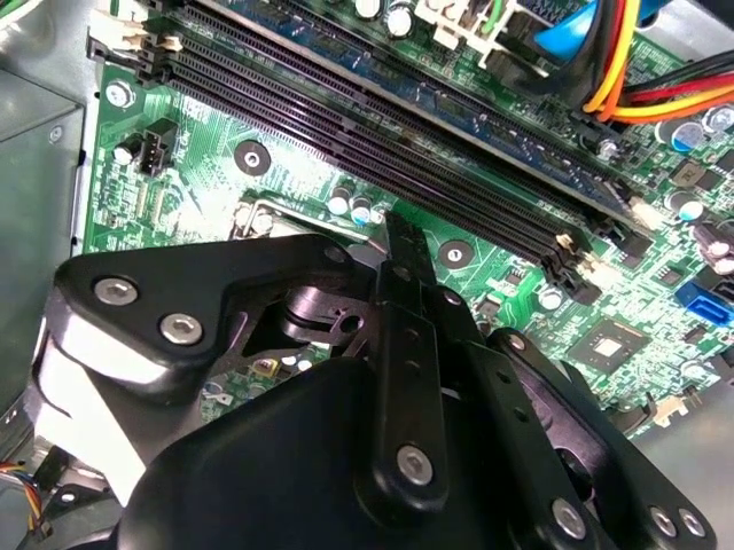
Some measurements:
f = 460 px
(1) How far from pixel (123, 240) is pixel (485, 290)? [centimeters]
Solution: Around 13.6cm.
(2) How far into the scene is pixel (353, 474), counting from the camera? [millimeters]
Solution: Looks like 65mm.
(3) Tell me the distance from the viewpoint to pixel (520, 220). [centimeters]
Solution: Looks like 14.2cm.
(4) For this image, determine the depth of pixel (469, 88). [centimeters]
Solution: I'd estimate 12.7cm.
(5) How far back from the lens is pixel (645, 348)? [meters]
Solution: Looks like 0.171m.
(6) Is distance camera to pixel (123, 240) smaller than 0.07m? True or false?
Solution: false
